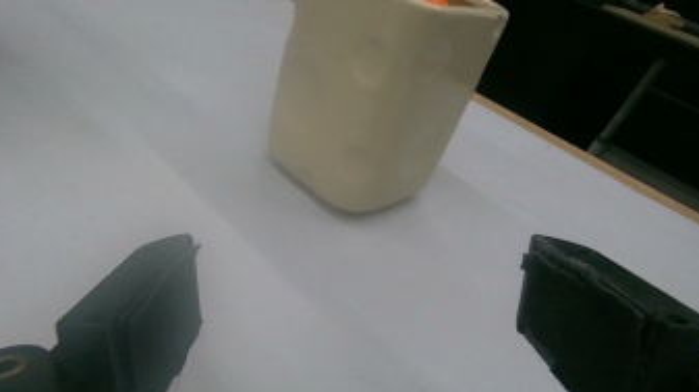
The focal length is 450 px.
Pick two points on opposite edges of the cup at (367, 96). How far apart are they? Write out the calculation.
Actual size ≈ 9.4 cm
Edges: (279, 78), (460, 115)
Apparent size = sqrt((460 - 279)^2 + (115 - 78)^2) = 185 px
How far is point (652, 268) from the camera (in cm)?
29.2
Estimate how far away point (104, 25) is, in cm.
35.6
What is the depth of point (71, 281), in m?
0.167
